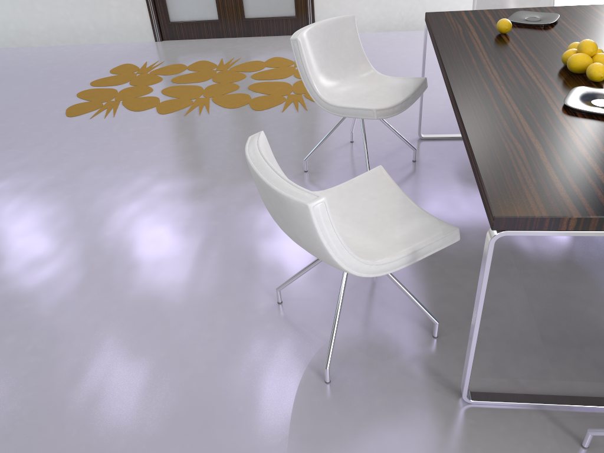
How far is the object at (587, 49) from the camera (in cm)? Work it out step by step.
Endpoints: (576, 48), (597, 48)
Actual span ≈ 8.4 cm
Apparent span = 597 - 576 = 21 px
Focal length ≈ 520 px
Depth = focal length · actual span / apparent span = 520 · 8.4 / 21 = 208.0 cm
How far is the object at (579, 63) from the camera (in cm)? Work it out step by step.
Endpoints: (566, 62), (593, 62)
Actual span ≈ 10.4 cm
Apparent span = 593 - 566 = 27 px
Depth = focal length · actual span / apparent span = 520 · 10.4 / 27 = 200.3 cm
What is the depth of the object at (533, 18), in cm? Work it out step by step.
Endpoints: (508, 17), (557, 20)
Actual span ≈ 25.2 cm
Apparent span = √((557 - 508)² + (20 - 17)²) = 49 px
Depth = focal length · actual span / apparent span = 520 · 25.2 / 49 = 267.4 cm
